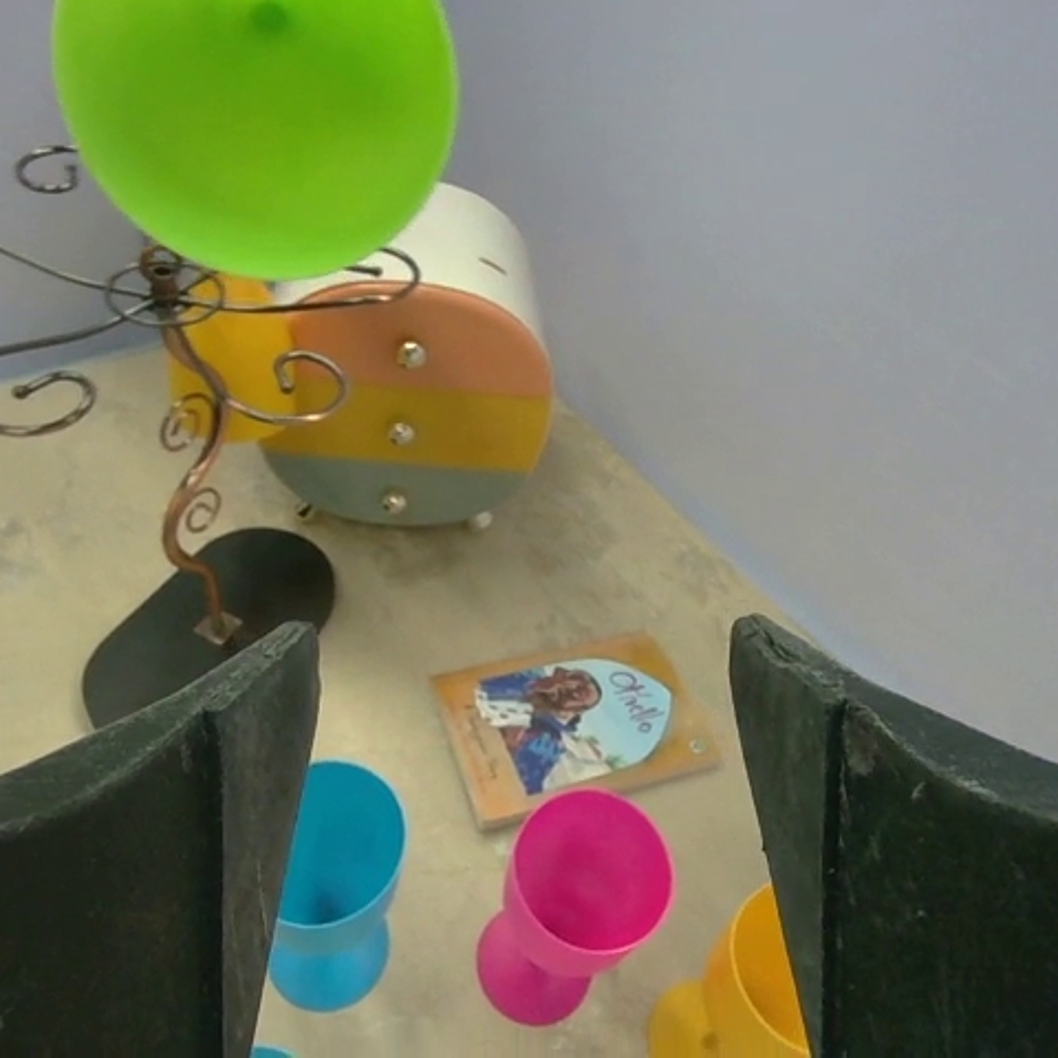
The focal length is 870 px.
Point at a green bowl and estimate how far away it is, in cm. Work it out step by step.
Pixel: (272, 137)
Edge pixels: (76, 139), (452, 139)
Apparent size = 452 - 76 = 376 px
Actual size ~ 8.1 cm
Depth = focal length * actual size / apparent size = 870 * 8.1 / 376 = 18.7 cm
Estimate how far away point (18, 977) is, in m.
0.06
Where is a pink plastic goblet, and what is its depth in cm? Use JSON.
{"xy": [589, 882], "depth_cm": 49.5}
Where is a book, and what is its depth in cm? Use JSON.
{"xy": [589, 715], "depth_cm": 67.5}
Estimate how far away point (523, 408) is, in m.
0.66
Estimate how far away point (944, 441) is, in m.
0.64
